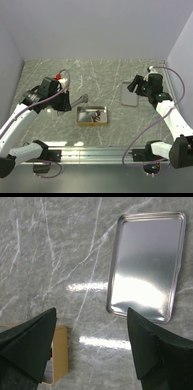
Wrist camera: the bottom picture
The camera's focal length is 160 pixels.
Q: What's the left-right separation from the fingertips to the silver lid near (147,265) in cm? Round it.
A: 10 centimetres to the right, roughly.
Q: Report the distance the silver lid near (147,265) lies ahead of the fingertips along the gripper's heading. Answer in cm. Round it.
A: About 14 centimetres, forward only.
